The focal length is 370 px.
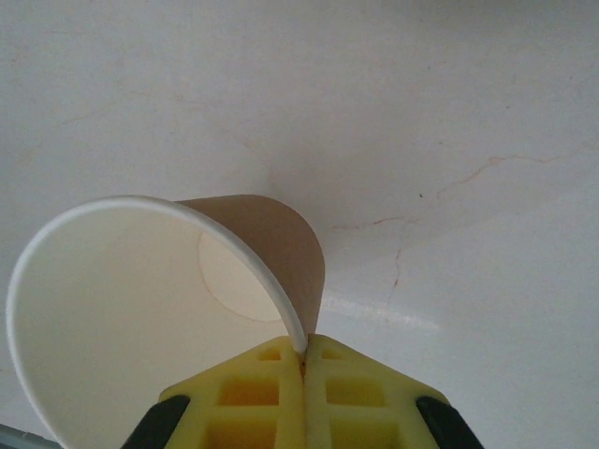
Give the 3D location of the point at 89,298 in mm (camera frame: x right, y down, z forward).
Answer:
(-69, 25, 121)

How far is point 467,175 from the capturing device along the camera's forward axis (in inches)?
6.86

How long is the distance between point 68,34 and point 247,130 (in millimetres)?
115

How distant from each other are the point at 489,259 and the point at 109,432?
17.5 cm

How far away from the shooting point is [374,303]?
0.657 ft

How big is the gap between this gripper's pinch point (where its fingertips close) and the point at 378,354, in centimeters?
12.8

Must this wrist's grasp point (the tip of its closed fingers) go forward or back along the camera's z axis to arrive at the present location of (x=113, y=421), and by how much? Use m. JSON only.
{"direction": "forward", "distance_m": 0.023}

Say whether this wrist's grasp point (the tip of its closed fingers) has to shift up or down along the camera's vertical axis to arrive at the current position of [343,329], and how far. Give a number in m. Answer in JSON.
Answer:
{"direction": "down", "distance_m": 0.026}

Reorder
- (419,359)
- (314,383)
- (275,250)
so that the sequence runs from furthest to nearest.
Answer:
(419,359), (275,250), (314,383)

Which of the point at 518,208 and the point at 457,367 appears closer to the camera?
the point at 518,208

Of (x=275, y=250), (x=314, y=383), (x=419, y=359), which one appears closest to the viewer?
(x=314, y=383)

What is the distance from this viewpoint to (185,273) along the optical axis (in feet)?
0.558

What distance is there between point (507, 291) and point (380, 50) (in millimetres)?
133

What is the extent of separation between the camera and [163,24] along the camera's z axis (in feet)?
0.618

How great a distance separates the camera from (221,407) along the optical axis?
0.061 metres

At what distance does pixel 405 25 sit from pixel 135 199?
145mm

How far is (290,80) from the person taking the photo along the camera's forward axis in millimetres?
181

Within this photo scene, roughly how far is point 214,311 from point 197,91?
114 mm

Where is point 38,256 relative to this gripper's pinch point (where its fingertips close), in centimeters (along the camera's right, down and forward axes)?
(-7.0, -2.5, 0.3)

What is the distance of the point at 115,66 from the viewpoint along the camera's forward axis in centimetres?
20.0

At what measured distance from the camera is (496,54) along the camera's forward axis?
159 millimetres

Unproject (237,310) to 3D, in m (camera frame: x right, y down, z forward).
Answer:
(-0.030, 0.043, 0.183)

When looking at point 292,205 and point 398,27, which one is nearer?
point 398,27

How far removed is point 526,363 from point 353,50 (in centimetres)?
18.1

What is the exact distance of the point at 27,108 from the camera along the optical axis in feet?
0.716

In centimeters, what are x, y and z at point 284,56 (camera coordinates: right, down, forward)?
(-0.6, -8.2, 17.9)

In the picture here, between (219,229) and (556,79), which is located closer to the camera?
(219,229)
